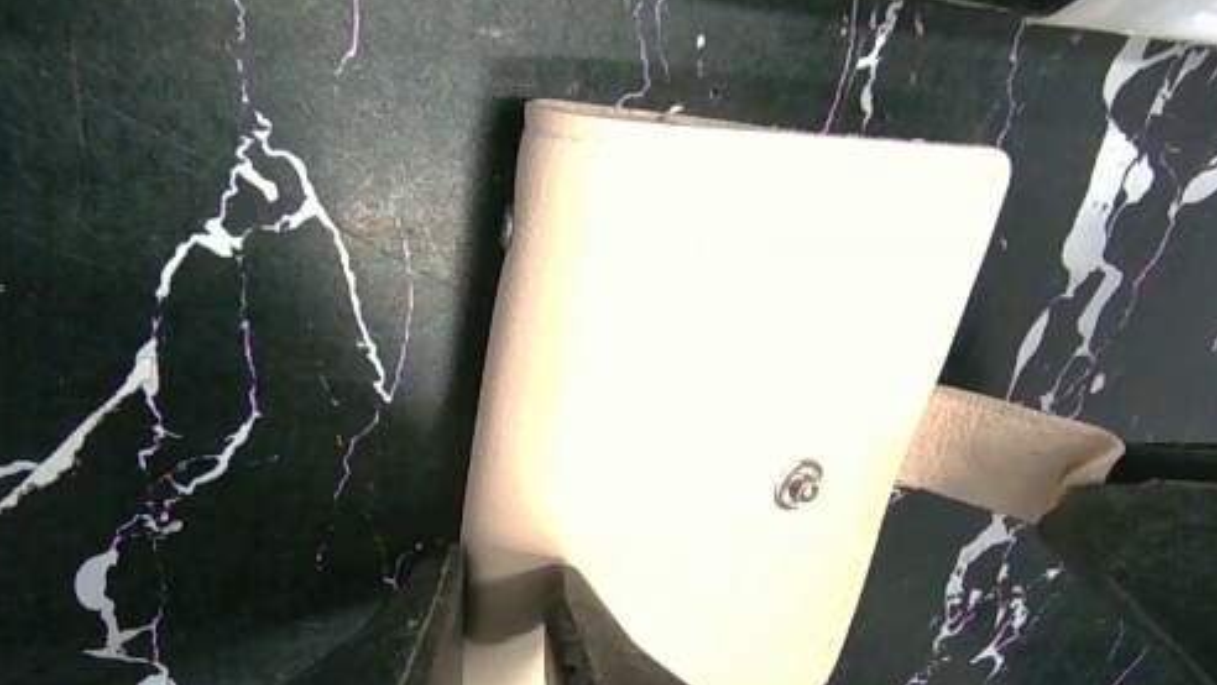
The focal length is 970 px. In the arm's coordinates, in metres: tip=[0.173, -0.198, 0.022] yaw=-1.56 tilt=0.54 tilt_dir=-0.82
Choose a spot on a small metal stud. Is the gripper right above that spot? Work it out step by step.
Small metal stud: at (800, 488)
Spot straight below the gripper: (502, 585)
Gap right in the picture ≈ 0.046 m
Gap up in the picture ≈ 0.013 m
Picture right, in the arm's axes = (cos(yaw), sin(yaw)) = (cos(-1.56), sin(-1.56)) = (0.011, -1.000)
Picture up, in the arm's axes = (-sin(yaw), cos(yaw)) = (1.000, 0.011)
Move = gap right · picture right + gap up · picture up = 0.046 · (0.011, -1.000) + 0.013 · (1.000, 0.011) = (0.014, -0.046) m
New position = tip + move = (0.173, -0.198) + (0.014, -0.046) = (0.187, -0.244) m
Length of the move = √(0.014² + (-0.046)²) = 0.048 m
Lined up (within 0.02 m)? 0.048 ≥ 0.02, so no
